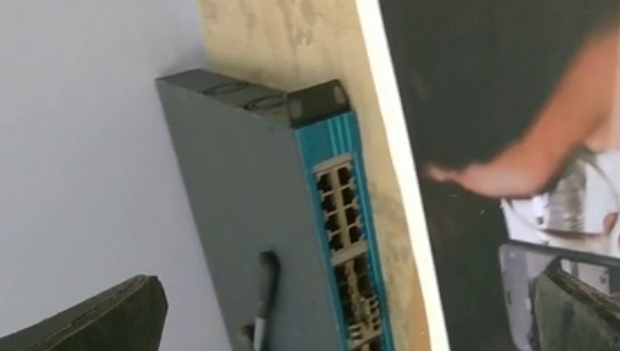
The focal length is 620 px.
Operator: closest to cam between the spot at column 160, row 19 and the spot at column 607, row 77?
Robot: The spot at column 607, row 77.
Operator: How distant is the spot at column 296, row 78 from the spot at column 242, row 174?
Robot: 86 millimetres.
Operator: Give me the depth of the spot at column 55, row 156.
Robot: 593 millimetres.
Operator: How far off is the spot at column 296, row 78 from whoever took this picture?
Robot: 443 millimetres.
Operator: Please verify whether the lens is less than 100 millimetres from the spot at column 501, row 61. Write 1 for yes and 0 for no.
Robot: 0
Operator: Could you tell me how far apart the spot at column 55, row 156 and the spot at column 607, row 77 really are?
Robot: 508 millimetres.
Operator: I want to know how far the spot at column 2, row 288 is from the camera.
Robot: 605 millimetres.
